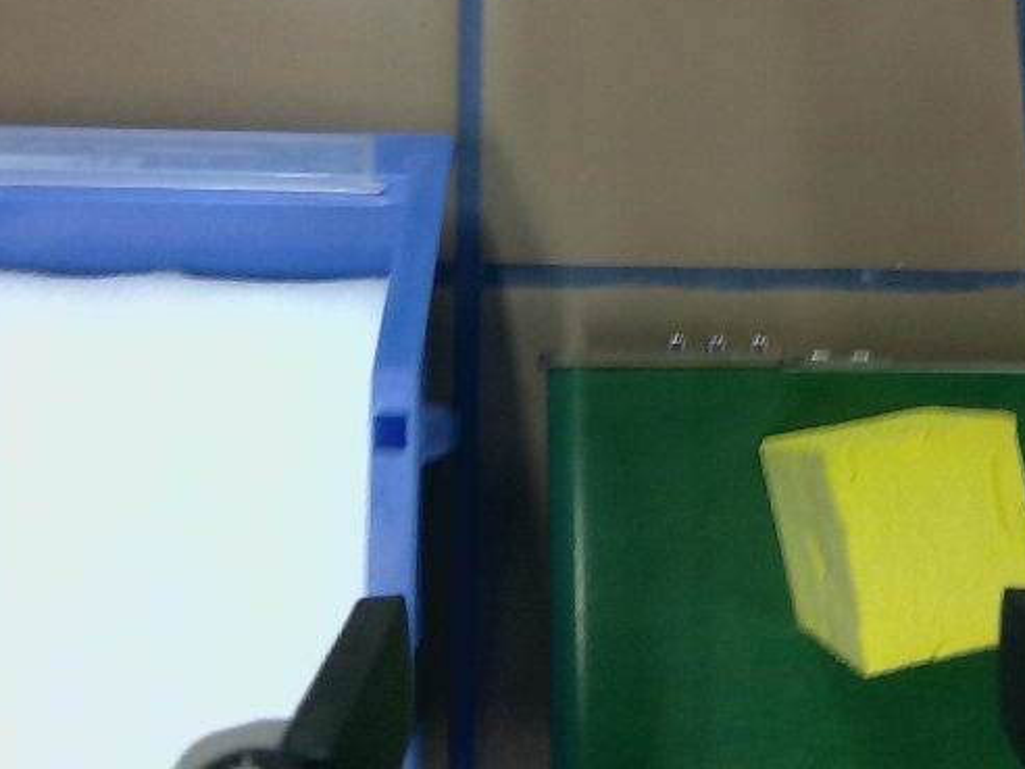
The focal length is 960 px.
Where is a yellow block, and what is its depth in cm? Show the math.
Pixel: (909, 536)
Endpoints: (883, 415), (938, 661)
Apparent size = √((938 − 883)² + (661 − 415)²) = 252 px
True size ≈ 7.5 cm
Distance from the camera = focal length × true size ÷ apparent size = 960 × 7.5 ÷ 252 = 28.6 cm
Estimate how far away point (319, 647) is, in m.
0.338
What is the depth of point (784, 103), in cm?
41.4
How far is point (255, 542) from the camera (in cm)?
34.1
